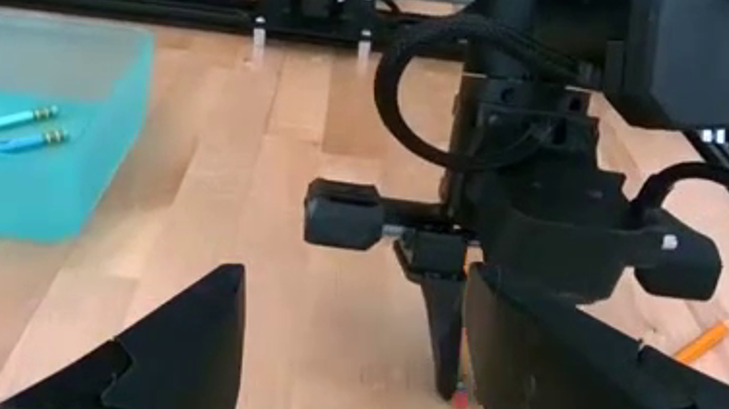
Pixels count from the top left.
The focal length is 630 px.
Suppose the picture is shown in a mirror. Does the orange pencil at pixel <712, 342> then appear on the right?
no
If the wrist rolled 180 degrees so the camera is upside down, would the light blue pencil at pixel <39, 113> show up to the left or right of the orange pencil at pixel <712, 342>?
right
